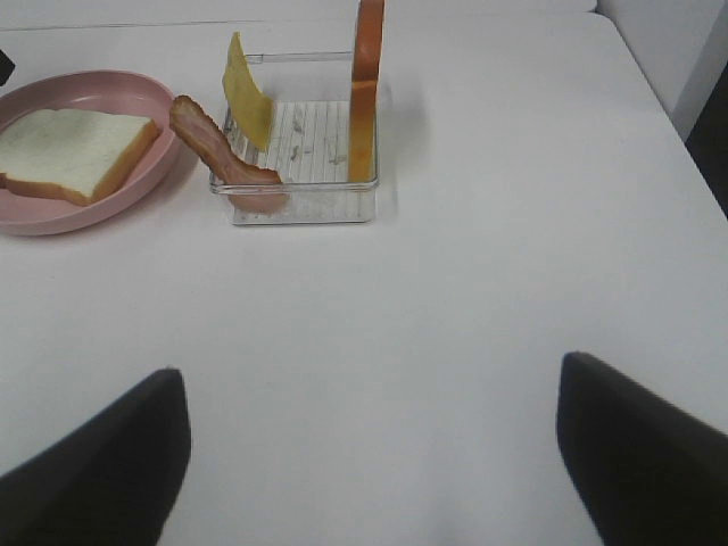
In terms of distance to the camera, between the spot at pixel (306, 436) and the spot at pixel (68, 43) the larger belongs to the spot at pixel (68, 43).
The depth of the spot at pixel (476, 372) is thirty-eight centimetres.
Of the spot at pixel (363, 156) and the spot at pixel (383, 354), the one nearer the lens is the spot at pixel (383, 354).
